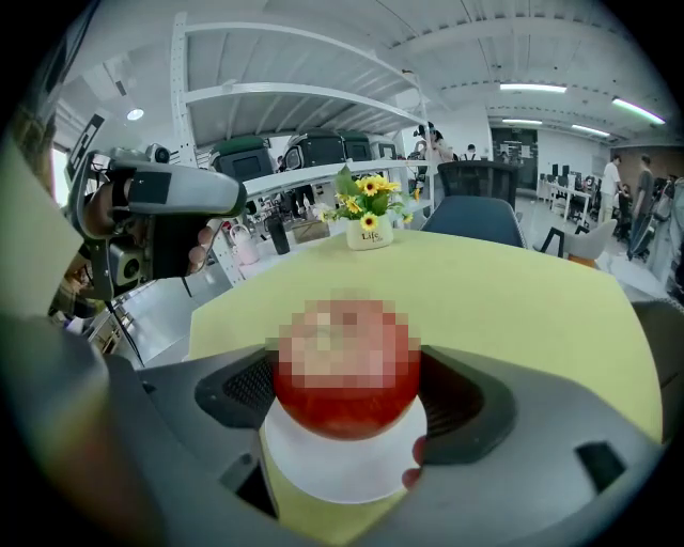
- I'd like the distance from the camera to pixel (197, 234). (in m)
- 0.101 m
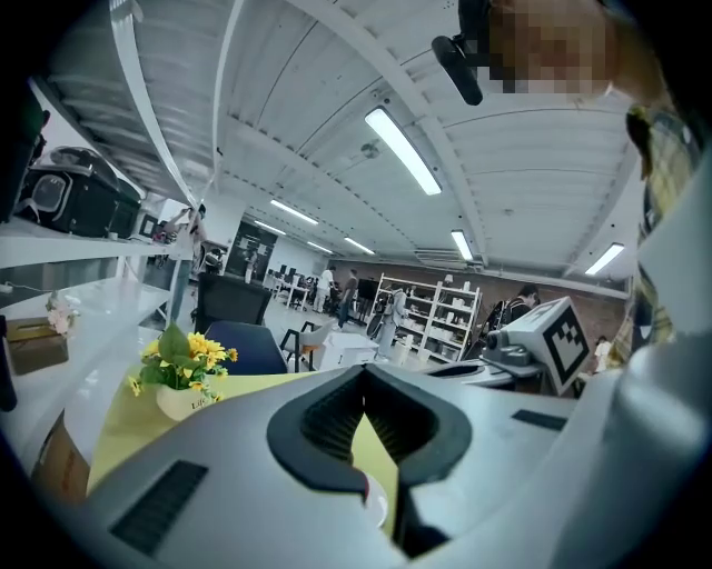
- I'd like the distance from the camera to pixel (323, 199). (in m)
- 3.508 m
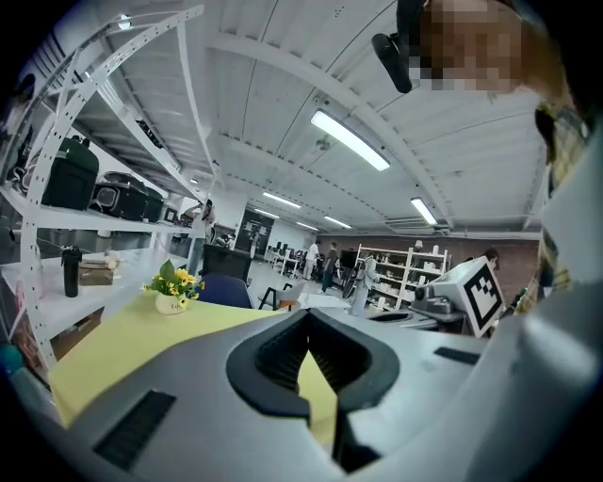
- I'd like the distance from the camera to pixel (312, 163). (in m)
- 2.729 m
